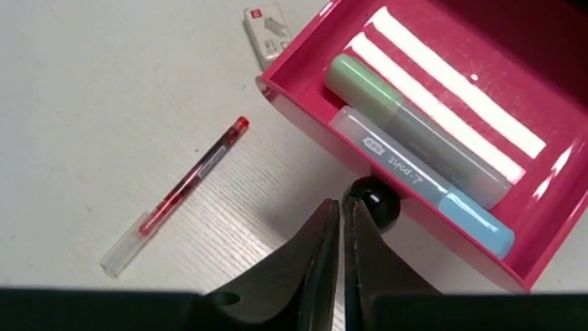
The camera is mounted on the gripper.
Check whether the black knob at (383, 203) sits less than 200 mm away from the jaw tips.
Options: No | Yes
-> Yes
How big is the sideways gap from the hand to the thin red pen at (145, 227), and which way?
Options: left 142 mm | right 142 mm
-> left 142 mm
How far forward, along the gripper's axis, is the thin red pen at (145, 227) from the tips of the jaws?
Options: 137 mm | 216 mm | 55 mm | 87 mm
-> 87 mm
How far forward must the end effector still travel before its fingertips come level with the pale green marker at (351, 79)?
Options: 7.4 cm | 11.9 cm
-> 11.9 cm
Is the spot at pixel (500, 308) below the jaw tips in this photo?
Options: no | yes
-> yes
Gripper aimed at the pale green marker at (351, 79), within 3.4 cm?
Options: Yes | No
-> No
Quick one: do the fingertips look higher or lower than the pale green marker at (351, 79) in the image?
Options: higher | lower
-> lower
